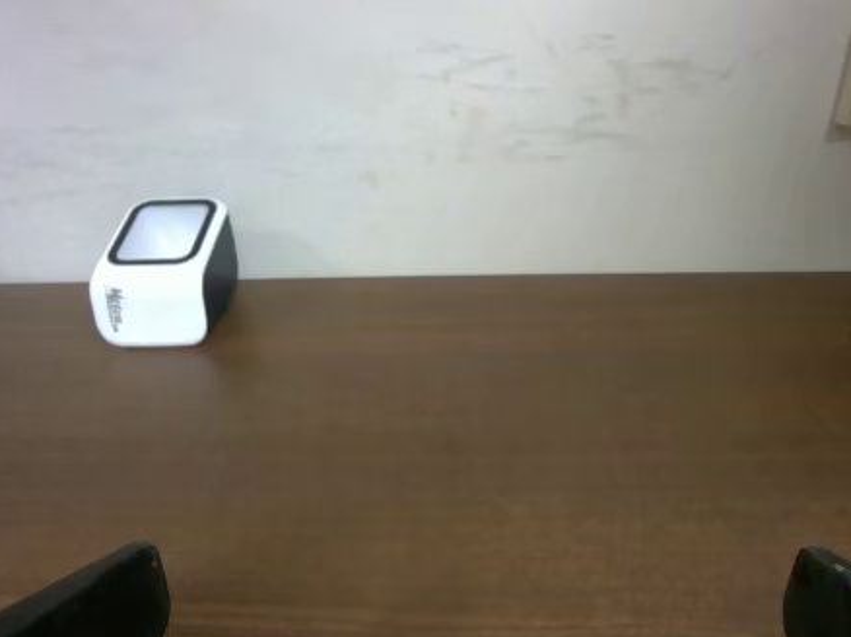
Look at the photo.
**Question:** open gripper how much for the white barcode scanner at (164, 272)? Measure in metres.
**Answer:** I'd say 0.115m.

**Question:** please estimate depth for the white barcode scanner at (164, 272)
Measure in metres.
**Answer:** 0.492m, roughly.

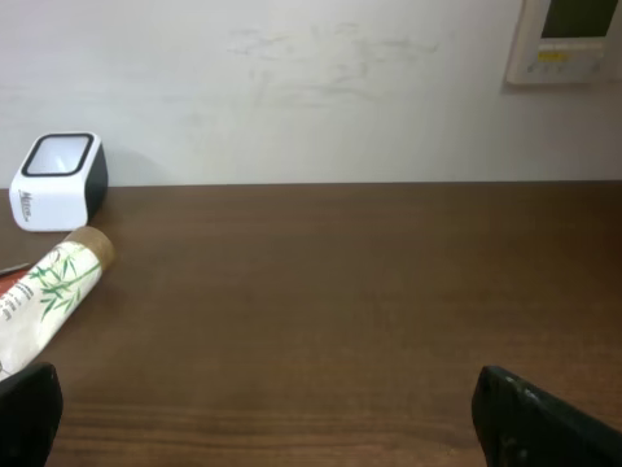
**Question:** please estimate depth for the white barcode scanner at (58, 183)
Measure in metres.
**Answer:** 0.491m, roughly.

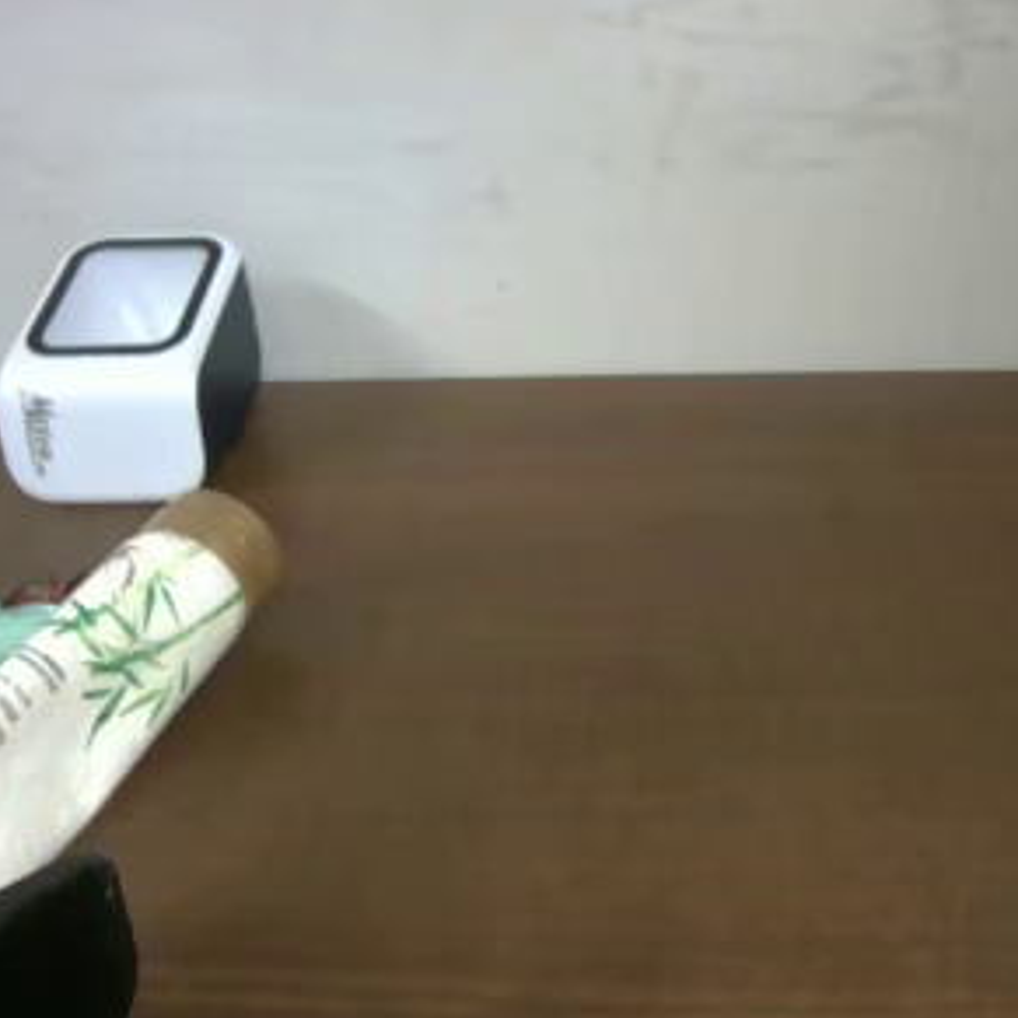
**Question:** please estimate depth for the white barcode scanner at (127, 372)
Measure in metres.
**Answer:** 0.492m, roughly.

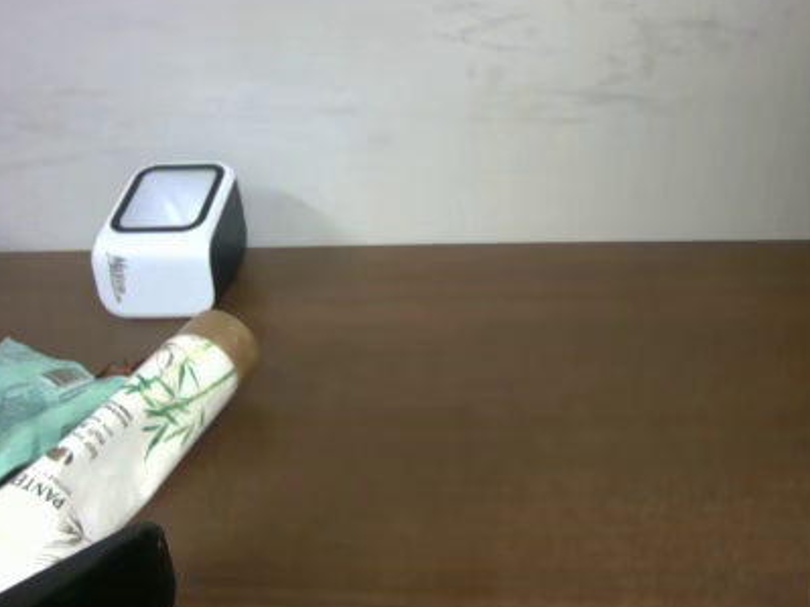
**Question:** please estimate depth for the white barcode scanner at (169, 242)
Measure in metres.
**Answer:** 0.492m, roughly.

